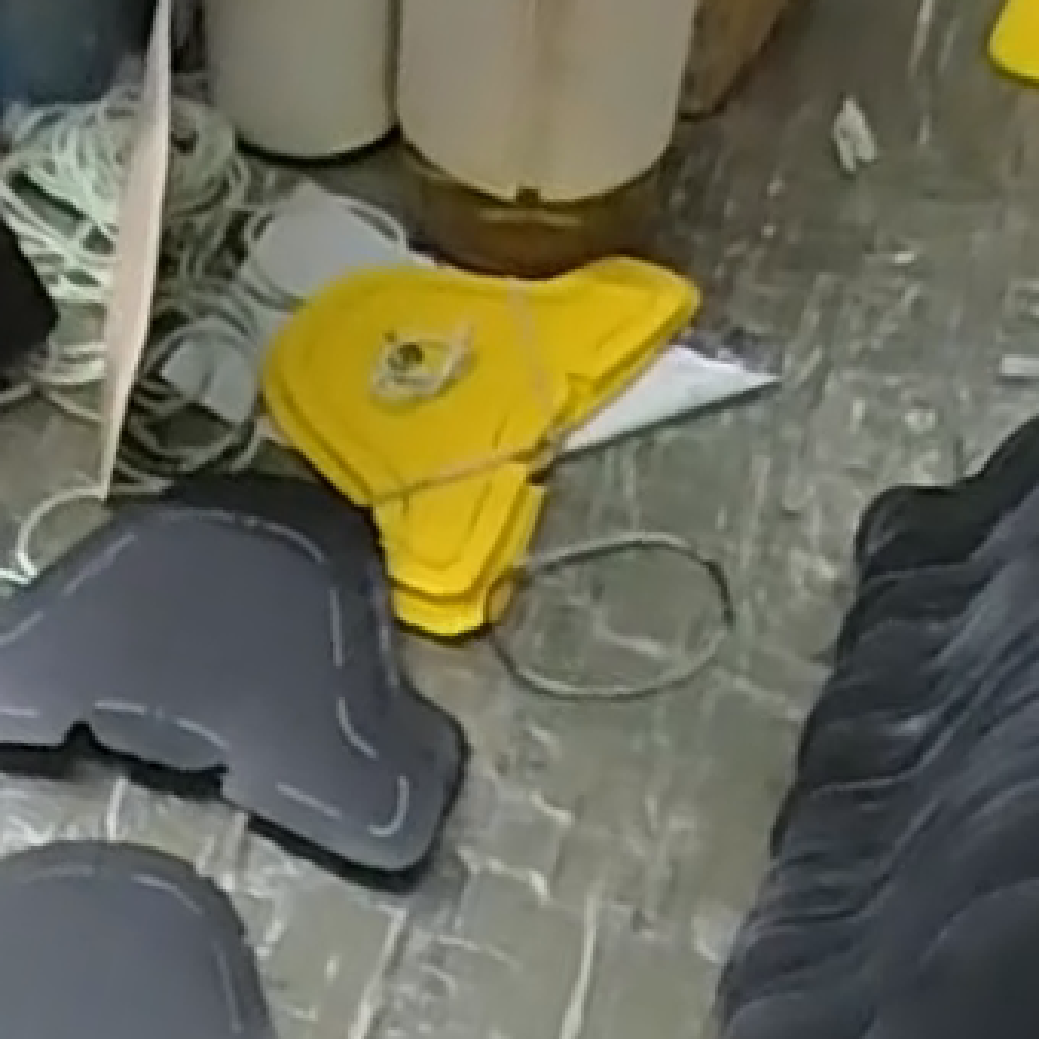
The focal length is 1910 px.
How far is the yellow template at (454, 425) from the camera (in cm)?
52.8
